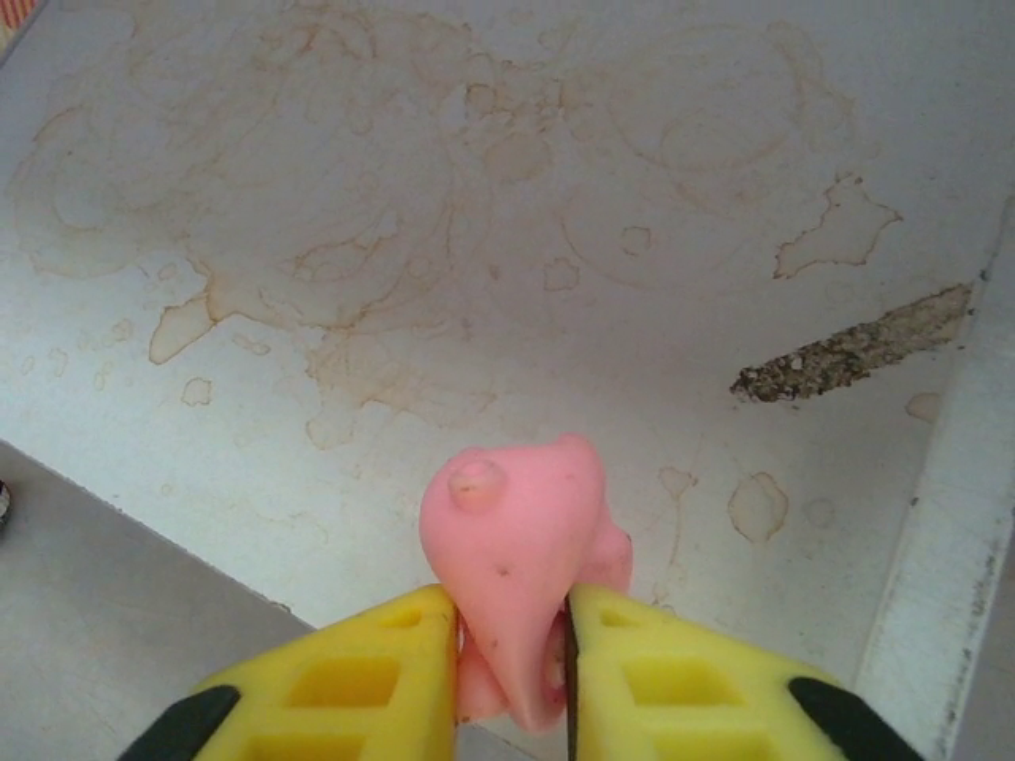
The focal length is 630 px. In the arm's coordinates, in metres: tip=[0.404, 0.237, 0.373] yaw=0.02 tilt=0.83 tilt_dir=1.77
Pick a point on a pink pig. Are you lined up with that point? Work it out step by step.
Pink pig: pixel (516, 579)
Spot straight below the gripper: (510, 617)
Gap right in the picture ≈ 0.003 m
Gap up in the picture ≈ 0.005 m
Picture right, in the arm's axes = (cos(yaw), sin(yaw)) = (cos(0.02), sin(0.02)) = (1.000, 0.020)
Picture up, in the arm's axes = (-sin(yaw), cos(yaw)) = (-0.020, 1.000)
Move = gap right × picture right + gap up × picture up = 0.003 × (1.000, 0.020) + 0.005 × (-0.020, 1.000) = (0.003, 0.005) m
Goal = tip + move = (0.404, 0.237) + (0.003, 0.005) = (0.407, 0.242) m
Length of the move = √(0.003² + 0.005²) = 0.006 m
Lined up (within 0.02 m)? 0.006 < 0.02, so yes
